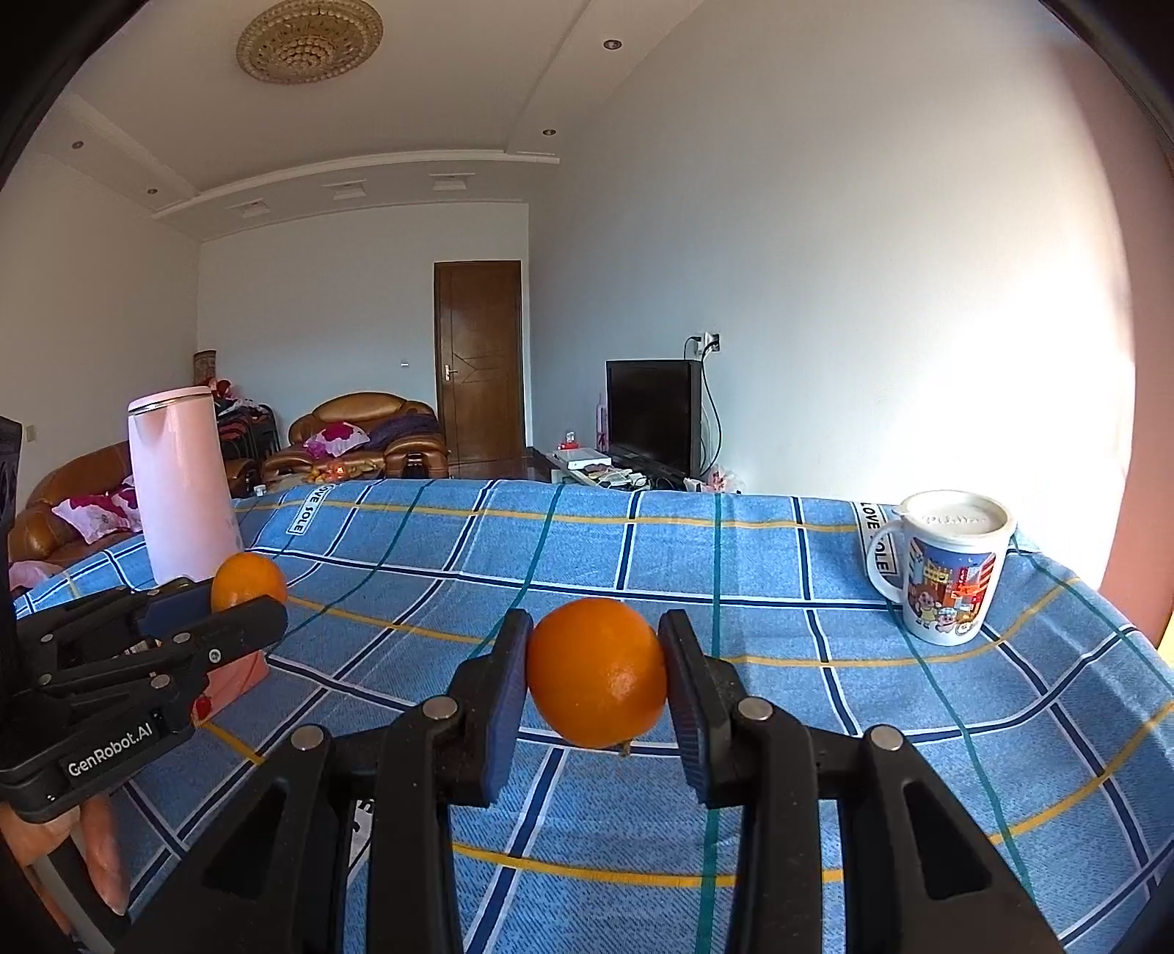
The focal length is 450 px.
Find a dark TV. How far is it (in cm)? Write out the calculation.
Position in the image: (654, 398)
Edges: (653, 360), (655, 462)
Apparent size = sqrt((655 - 653)^2 + (462 - 360)^2) = 102 px
True size: about 42.3 cm
Distance = focal length * true size / apparent size = 450 * 42.3 / 102 = 186.6 cm
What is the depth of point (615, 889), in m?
0.13
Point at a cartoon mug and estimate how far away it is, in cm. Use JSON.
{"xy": [952, 538], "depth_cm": 22.7}
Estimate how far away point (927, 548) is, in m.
0.25
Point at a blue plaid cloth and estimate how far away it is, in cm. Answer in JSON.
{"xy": [536, 544], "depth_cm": 40.6}
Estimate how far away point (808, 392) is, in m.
1.25
